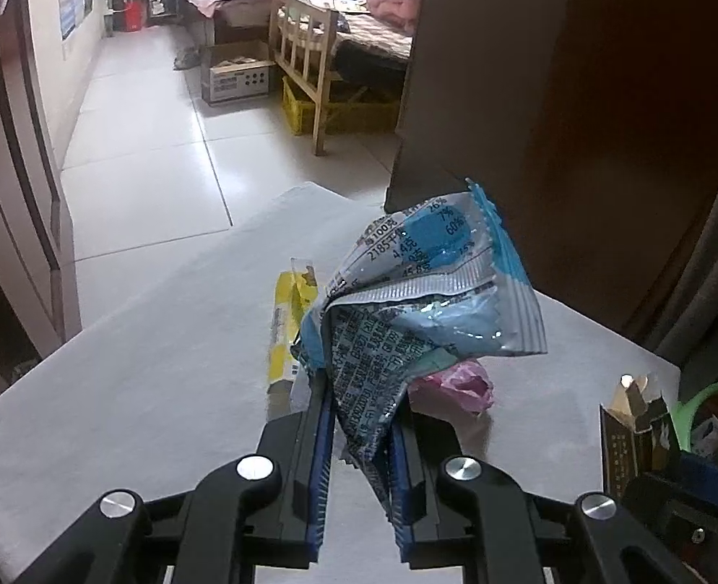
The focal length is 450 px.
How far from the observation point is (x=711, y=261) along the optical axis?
1.219ft

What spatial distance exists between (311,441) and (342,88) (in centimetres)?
158.5

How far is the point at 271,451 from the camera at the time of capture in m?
0.085

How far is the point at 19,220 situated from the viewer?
0.566 meters

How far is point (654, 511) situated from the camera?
0.122 m

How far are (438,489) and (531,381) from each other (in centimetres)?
35.4

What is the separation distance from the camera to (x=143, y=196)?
51.09 inches

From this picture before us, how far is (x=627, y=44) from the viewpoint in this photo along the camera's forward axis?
1.281ft

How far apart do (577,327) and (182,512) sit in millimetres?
472

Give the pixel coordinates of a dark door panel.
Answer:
(574, 42)

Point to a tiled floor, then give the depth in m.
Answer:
(156,136), 1.607 m

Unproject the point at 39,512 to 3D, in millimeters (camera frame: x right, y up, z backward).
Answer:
(-238, -167, -238)

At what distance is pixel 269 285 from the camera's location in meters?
0.441

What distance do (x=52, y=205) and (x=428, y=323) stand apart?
118.8 centimetres

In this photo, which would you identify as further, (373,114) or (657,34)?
(373,114)

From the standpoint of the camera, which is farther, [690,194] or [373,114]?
[373,114]

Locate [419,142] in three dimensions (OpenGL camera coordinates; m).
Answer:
(0.155, 0.383, -1.095)

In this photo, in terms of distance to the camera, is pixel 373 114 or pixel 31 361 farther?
pixel 373 114

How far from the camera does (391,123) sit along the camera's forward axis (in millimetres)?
1723

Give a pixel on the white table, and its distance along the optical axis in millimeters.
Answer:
[141,403], 325 millimeters
